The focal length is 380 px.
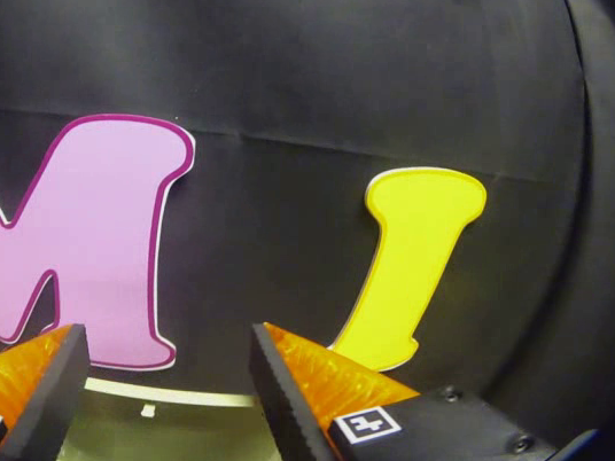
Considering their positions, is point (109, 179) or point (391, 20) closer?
point (109, 179)

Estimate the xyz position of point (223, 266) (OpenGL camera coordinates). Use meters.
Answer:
(-0.072, -0.037, -0.317)

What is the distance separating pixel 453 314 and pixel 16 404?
18.32 inches

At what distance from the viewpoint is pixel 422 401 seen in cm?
8.7

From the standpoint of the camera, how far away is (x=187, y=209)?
290 mm

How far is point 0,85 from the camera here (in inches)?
8.16

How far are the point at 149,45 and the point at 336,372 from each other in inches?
11.40

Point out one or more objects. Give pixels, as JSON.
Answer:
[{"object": "raised lid", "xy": [164, 438]}]

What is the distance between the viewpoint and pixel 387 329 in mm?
404

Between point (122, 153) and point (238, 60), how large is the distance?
0.130 metres

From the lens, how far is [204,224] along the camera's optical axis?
0.979 ft

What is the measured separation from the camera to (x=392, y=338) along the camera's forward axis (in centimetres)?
41.5

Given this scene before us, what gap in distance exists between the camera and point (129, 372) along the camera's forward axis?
1.105ft

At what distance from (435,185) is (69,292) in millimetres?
367

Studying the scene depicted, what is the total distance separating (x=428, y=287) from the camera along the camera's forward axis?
0.399m

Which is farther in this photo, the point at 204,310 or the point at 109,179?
the point at 204,310

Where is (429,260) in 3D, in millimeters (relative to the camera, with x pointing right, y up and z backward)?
(135, -40, -383)
